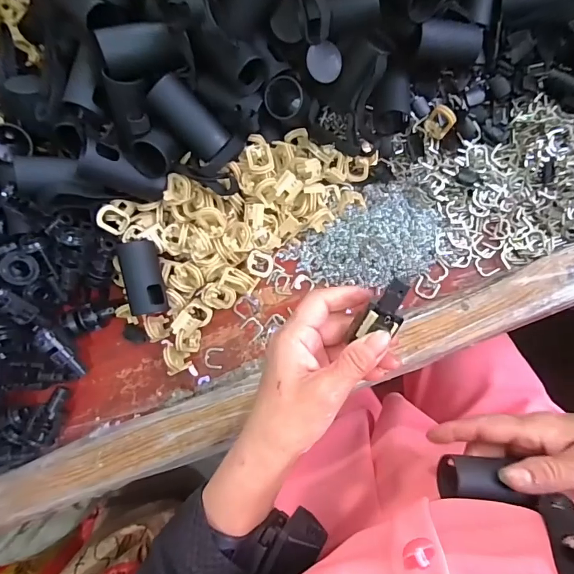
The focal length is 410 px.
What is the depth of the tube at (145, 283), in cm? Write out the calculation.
Edge pixels: (134, 240), (151, 315)
Actual size ≈ 6.5 cm
Size in the image = √((151 - 134)² + (315 - 240)²) = 77 px
Depth = focal length × actual size / size in the image = 410 × 6.5 / 77 = 34.6 cm
